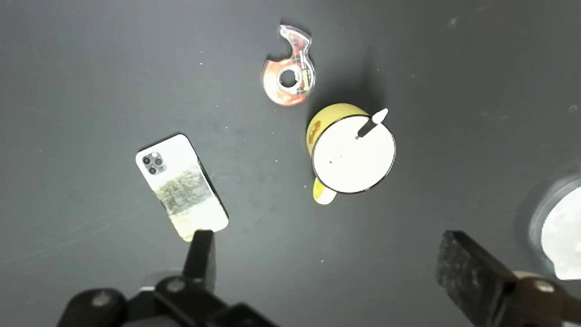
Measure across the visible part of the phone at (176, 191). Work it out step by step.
True size ≈ 7.2 cm
Edge pixels: (160, 200), (206, 177)
Size in pixels = √((206 − 160)² + (200 − 177)²) = 51 px
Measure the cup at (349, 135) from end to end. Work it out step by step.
True size ≈ 11.0 cm
Edge pixels: (345, 103), (357, 192)
Size in pixels = √((357 − 345)² + (192 − 103)²) = 90 px
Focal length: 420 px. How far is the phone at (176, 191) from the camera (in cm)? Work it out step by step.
Depth = focal length × true size ÷ size in pixels = 420 × 7.2 ÷ 51 = 59.3 cm
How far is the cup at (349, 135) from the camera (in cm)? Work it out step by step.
Depth = focal length × true size ÷ size in pixels = 420 × 11.0 ÷ 90 = 51.3 cm
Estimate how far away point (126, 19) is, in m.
0.490
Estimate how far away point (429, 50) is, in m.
0.519
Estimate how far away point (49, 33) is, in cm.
49.3
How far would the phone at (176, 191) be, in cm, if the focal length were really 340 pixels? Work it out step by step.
Depth = focal length × true size ÷ size in pixels = 340 × 7.2 ÷ 51 = 48.0 cm
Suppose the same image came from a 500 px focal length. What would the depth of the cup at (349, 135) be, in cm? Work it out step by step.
Depth = focal length × true size ÷ size in pixels = 500 × 11.0 ÷ 90 = 61.1 cm
